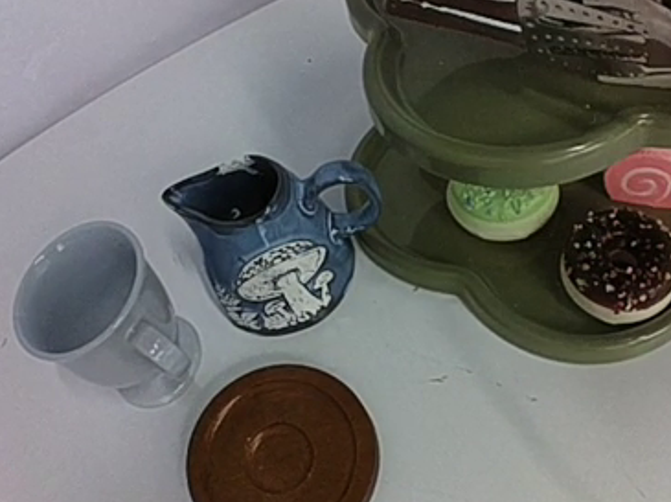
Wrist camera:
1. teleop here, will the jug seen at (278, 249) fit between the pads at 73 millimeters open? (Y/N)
N
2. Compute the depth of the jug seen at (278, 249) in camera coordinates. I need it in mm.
333 millimeters
